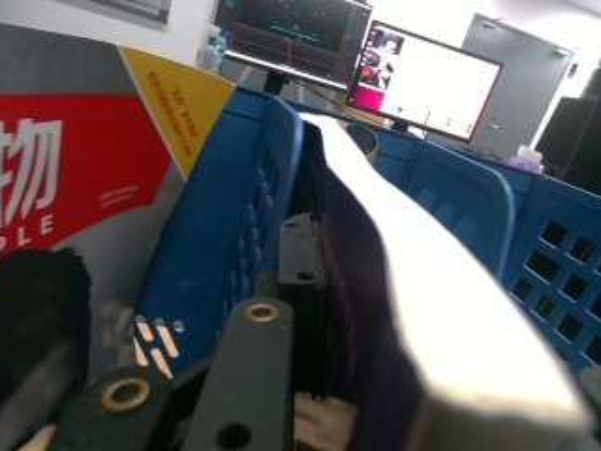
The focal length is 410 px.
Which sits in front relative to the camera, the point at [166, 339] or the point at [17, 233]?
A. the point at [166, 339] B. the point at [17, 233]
B
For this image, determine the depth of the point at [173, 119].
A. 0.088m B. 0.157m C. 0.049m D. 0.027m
B
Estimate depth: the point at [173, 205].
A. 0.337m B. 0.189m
B
